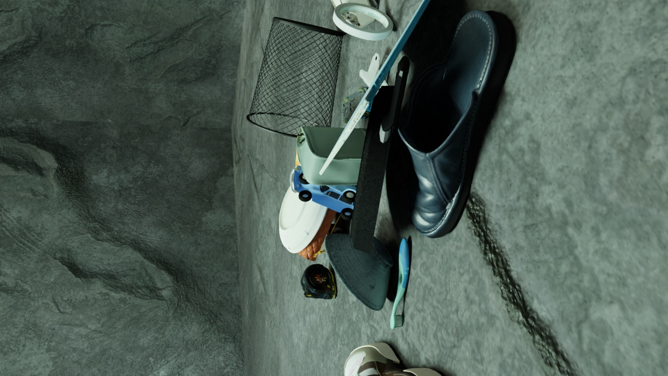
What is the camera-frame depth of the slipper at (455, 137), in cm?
53.5
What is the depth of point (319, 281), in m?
0.989
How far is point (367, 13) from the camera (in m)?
0.723
